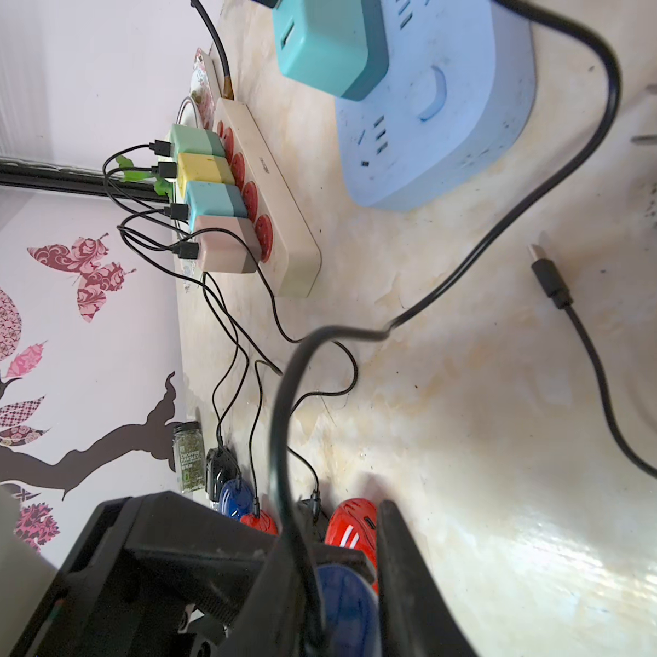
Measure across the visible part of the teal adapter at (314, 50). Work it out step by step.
Real span ≈ 5.1 cm
Opposite edges: (276, 50), (387, 50)
Span in the image = 387 - 276 = 111 px
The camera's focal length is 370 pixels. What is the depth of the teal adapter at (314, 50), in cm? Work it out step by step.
Distance from the camera = focal length × real span / span in the image = 370 × 5.1 / 111 = 17.0 cm
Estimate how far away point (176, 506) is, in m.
0.132
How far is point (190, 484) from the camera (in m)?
0.615
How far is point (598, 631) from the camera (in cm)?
13.6
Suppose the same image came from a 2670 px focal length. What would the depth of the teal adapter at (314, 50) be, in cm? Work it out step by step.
Distance from the camera = focal length × real span / span in the image = 2670 × 5.1 / 111 = 122.7 cm
